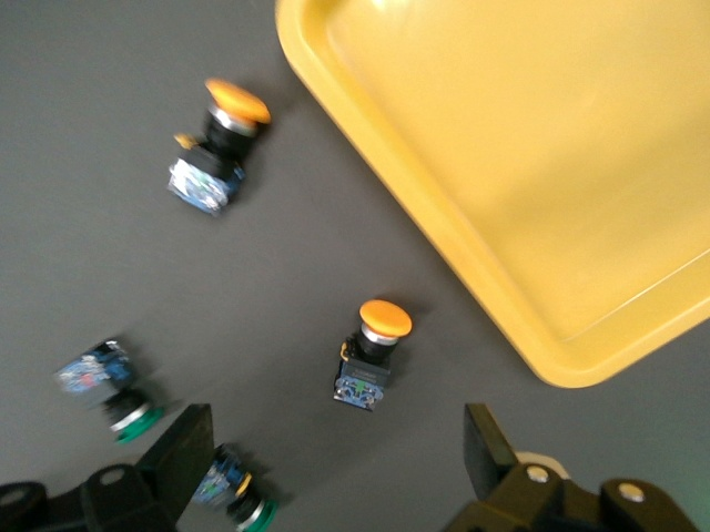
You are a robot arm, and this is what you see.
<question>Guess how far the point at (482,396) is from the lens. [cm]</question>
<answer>34.0 centimeters</answer>
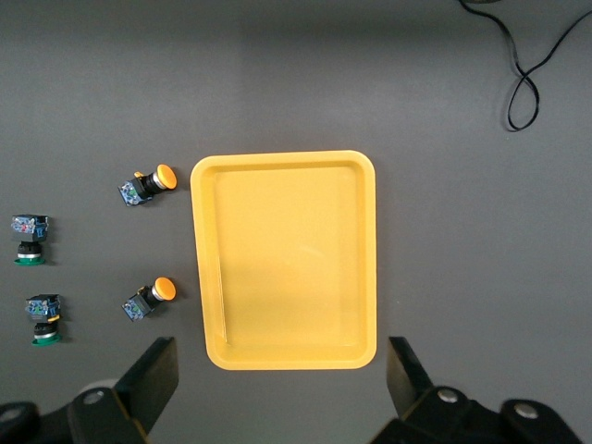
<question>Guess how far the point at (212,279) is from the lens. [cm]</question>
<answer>55.0 centimeters</answer>
